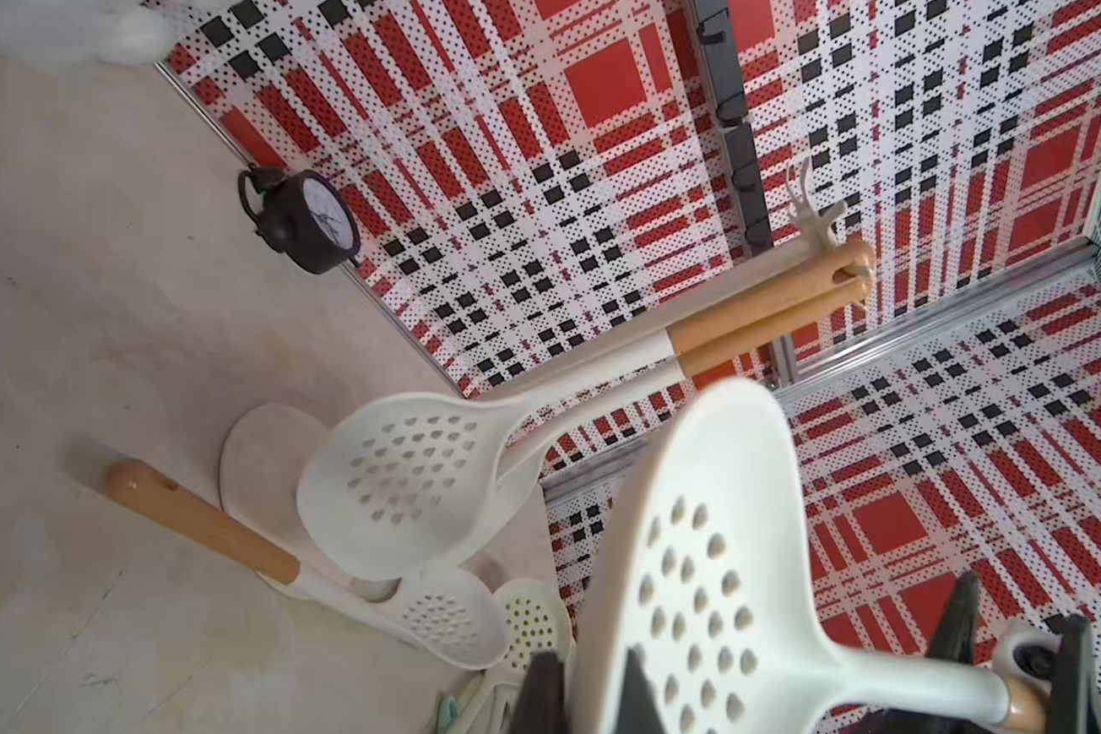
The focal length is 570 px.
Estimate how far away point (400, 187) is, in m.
0.644
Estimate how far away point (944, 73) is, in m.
0.650
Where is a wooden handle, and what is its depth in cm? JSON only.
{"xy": [135, 485], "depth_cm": 27.5}
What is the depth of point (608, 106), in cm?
61.7
